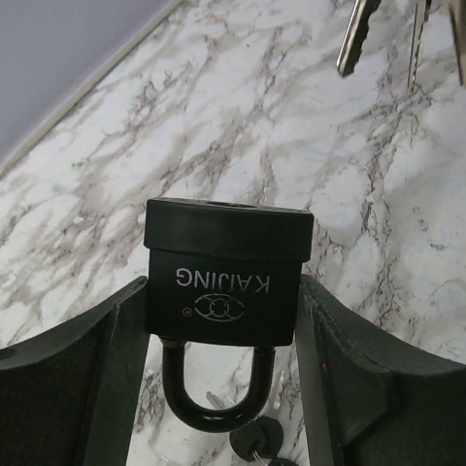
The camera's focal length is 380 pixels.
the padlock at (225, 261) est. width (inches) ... 2.0
